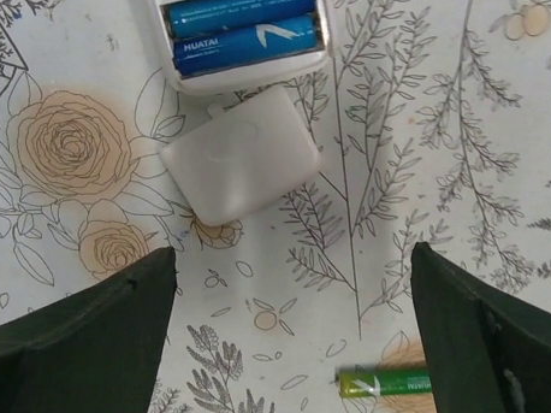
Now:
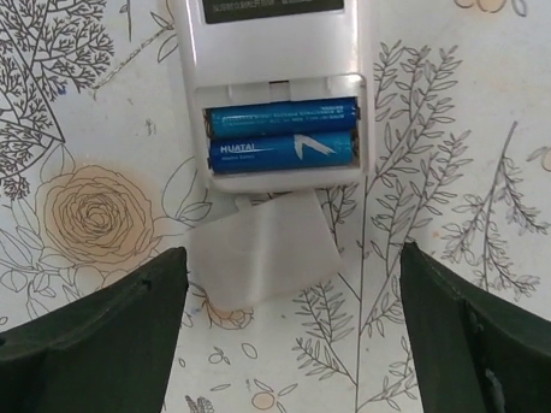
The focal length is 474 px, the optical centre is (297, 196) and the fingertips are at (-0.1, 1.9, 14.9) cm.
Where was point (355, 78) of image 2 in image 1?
out of view
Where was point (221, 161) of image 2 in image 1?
[187, 61]
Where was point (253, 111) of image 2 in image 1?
[211, 2]
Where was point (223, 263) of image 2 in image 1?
[205, 177]
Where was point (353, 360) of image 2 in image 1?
[348, 265]
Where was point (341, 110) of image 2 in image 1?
out of view
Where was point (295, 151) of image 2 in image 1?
[258, 39]
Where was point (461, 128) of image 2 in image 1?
[420, 5]
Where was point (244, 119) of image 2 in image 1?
[203, 12]
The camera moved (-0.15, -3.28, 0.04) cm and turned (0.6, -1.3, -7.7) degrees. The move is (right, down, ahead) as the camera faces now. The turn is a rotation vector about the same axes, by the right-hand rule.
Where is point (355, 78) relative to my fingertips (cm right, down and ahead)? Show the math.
Match in image 1: out of view, so can't triangulate
Estimated depth ≈ 13.2 cm
Right of the camera = (x - centre x) · depth / focal length = (355 - 297) · 13.2 / 474 = 1.6 cm
Down from the camera = (y - centre y) · depth / focal length = (78 - 196) · 13.2 / 474 = -3.3 cm
Offset = (right, down, depth) - fingertips = (1.6, -3.3, 13.2) - (-0.1, 1.9, 14.9) = (1.7, -5.2, -1.7) cm
Between the fingers? no
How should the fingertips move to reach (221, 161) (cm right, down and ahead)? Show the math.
Match in image 1: (187, 61)
Lens distortion: small
Without the rotation = (187, 61) rotated by (-0.6, 1.3, 7.7) degrees = (217, 54)
Parallax in y = 54 - 161 = -107 px
Pixels from centre = 54 - 196 = -142 px
Depth = (focal length · move down - pixels from centre · move ahead) / parallax = (474 · (-3.28) - (-142) · 0.04) / (-107) = (-1554.72 - (-5.68)) / (-107) = -1549.04 / (-107) = 14.5 cm
Right of the camera = (x - centre x) · depth / focal length = (221 - 297) · 14.5 / 474 = -2.3 cm
Down from the camera = (y - centre y) · depth / focal length = (161 - 196) · 14.5 / 474 = -1.1 cm
Offset = (right, down, depth) - fingertips = (-2.3, -1.1, 14.5) - (-0.1, 1.9, 14.9) = (-2.2, -3.0, -0.4) cm
Between the fingers? no
